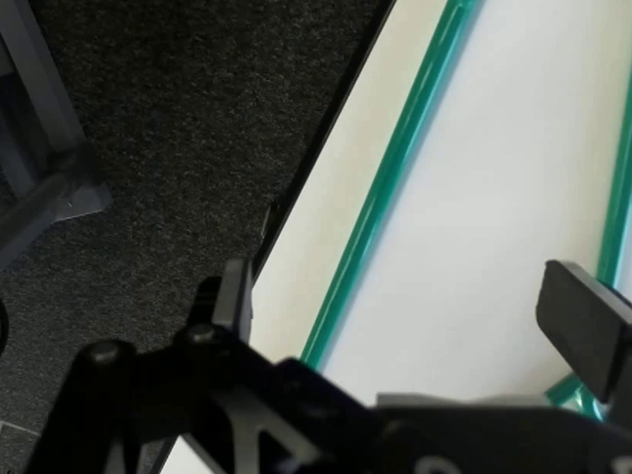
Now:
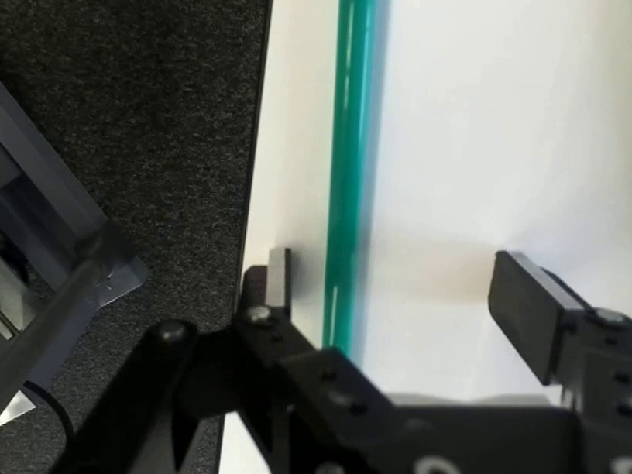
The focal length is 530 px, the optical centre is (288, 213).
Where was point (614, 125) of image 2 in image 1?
[569, 198]
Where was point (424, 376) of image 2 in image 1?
[383, 341]
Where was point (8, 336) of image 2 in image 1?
out of view
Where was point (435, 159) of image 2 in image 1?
[442, 186]
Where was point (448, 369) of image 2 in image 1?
[402, 339]
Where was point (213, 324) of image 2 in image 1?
[158, 265]
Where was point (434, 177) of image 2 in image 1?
[437, 198]
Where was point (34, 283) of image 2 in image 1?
out of view
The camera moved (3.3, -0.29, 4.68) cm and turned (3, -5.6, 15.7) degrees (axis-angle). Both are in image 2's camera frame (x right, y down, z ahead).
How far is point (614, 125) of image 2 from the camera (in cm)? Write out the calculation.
Match in image 1: (569, 198)
Lens distortion: small
Without the rotation = (569, 198) rotated by (-3, 5.6, -15.7) degrees = (625, 138)
Parallax in y = 138 - 125 = 13 px
Pixels from centre = 138 - 213 = -75 px
Depth = (focal length * move down - pixels from centre * move ahead) / parallax = (530 * (-0.29) - (-75) * 4.68) / 13 = (-153.7 - (-351)) / 13 = 197.3 / 13 = 15.2 cm
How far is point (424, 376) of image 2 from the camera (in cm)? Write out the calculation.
Match in image 1: (383, 341)
Lens distortion: small
Without the rotation = (383, 341) rotated by (-3, 5.6, -15.7) degrees = (475, 335)
Parallax in x = 475 - 424 = 51 px
Pixels from centre = 475 - 288 = 187 px
Depth = (focal length * move right - pixels from centre * move ahead) / parallax = (530 * 3.3 - 187 * 4.68) / 51 = (1749 - 875.16) / 51 = 873.84 / 51 = 17.1 cm
